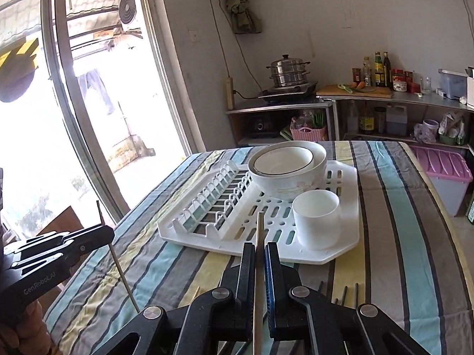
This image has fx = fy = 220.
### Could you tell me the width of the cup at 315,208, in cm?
About 6.2 cm.

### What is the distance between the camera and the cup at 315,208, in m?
Around 0.316 m.

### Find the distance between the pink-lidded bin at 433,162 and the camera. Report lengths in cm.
Close to 102.5 cm.

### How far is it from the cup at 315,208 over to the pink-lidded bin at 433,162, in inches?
Just about 49.4 in.

